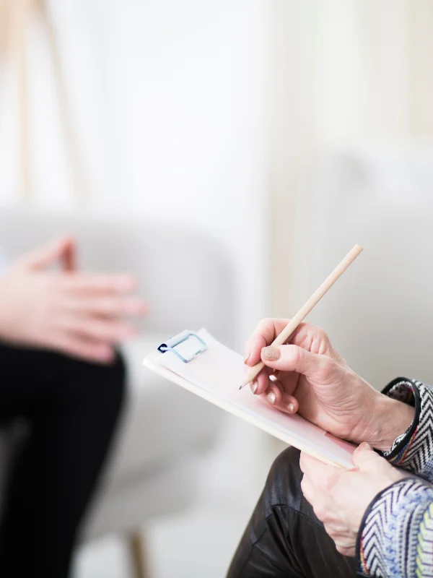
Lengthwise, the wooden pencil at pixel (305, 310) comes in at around 17 cm.
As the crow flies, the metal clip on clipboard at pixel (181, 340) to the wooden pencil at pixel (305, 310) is 12 cm.
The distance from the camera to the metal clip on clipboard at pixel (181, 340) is 78 cm.
